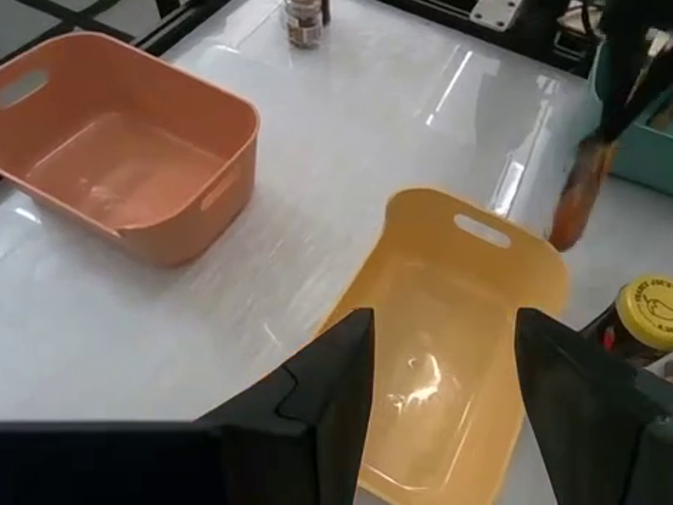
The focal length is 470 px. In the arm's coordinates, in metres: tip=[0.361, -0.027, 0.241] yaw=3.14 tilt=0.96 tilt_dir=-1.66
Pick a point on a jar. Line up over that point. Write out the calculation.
Jar: pixel (649, 324)
Spot straight below the gripper: (378, 487)
Gap right in the picture ≈ 0.156 m
Gap up in the picture ≈ 0.078 m
Picture right, in the arm's axes = (cos(yaw), sin(yaw)) = (cos(3.14), sin(3.14)) = (-1.000, 0.002)
Picture up, in the arm's axes = (-sin(yaw), cos(yaw)) = (-0.002, -1.000)
Move = gap right · picture right + gap up · picture up = 0.156 · (-1.000, 0.002) + 0.078 · (-0.002, -1.000) = (-0.156, -0.078) m
New position = tip + move = (0.361, -0.027) + (-0.156, -0.078) = (0.205, -0.105) m
Distance to move = √((-0.156)² + (-0.078)²) = 0.174 m
Lined up before moving (within 0.02 m)? 0.174 ≥ 0.02, so no
